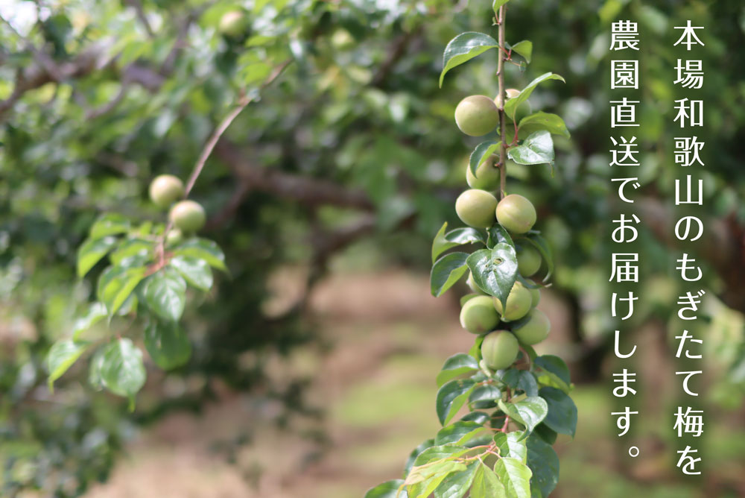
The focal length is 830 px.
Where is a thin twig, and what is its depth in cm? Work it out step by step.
Location: (211, 148)
Edge pixels: (157, 263), (288, 59)
Size in pixels = √((288 − 157)² + (263 − 59)²) = 242 px
Real size ≈ 27.9 cm
Distance from the camera = focal length × real size ÷ size in pixels = 830 × 27.9 ÷ 242 = 95.7 cm
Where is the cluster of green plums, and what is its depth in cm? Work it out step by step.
Location: (515, 222)
Edge pixels: (480, 97), (511, 363)
Size in pixels = √((511 − 480)² + (363 − 97)²) = 268 px
Real size ≈ 23.0 cm
Distance from the camera = focal length × real size ÷ size in pixels = 830 × 23.0 ÷ 268 = 71.2 cm
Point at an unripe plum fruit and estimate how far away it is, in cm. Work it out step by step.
Location: (477, 115)
Edge pixels: (455, 115), (498, 115)
Size in pixels = 498 − 455 = 43 px
Real size ≈ 3.7 cm
Distance from the camera = focal length × real size ÷ size in pixels = 830 × 3.7 ÷ 43 = 71.4 cm
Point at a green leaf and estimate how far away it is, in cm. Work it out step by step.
Location: (122, 368)
Edge pixels: (117, 339), (130, 405)
Size in pixels = √((130 − 117)² + (405 − 339)²) = 67 px
Real size ≈ 6.8 cm
Distance from the camera = focal length × real size ÷ size in pixels = 830 × 6.8 ÷ 67 = 84.2 cm
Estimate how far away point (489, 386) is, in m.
0.72
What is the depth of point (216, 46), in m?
1.14
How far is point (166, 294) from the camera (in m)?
0.82
